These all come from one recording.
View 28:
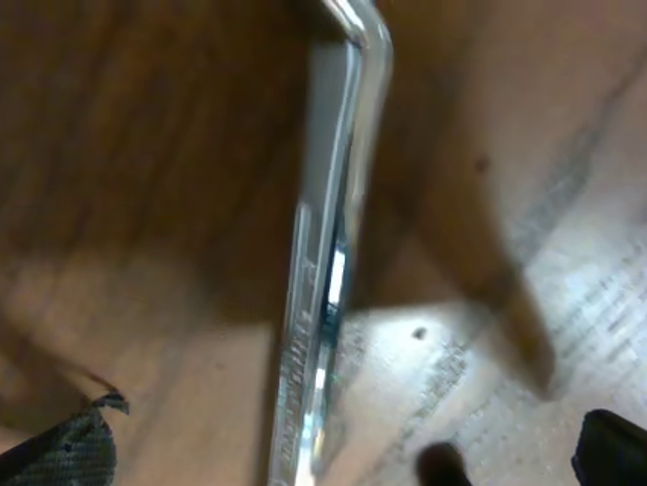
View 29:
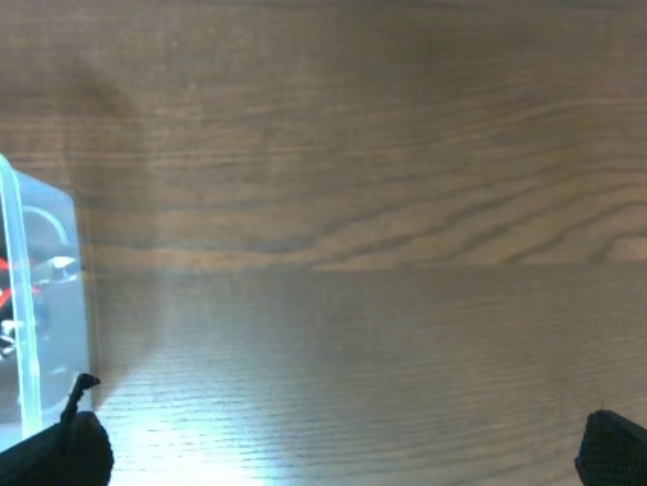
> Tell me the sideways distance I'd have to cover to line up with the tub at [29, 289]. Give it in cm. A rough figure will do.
Roughly 16 centimetres left for the tub at [29, 289].
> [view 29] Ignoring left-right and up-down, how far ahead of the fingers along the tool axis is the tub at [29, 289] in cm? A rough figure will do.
About 15 centimetres along the axis.
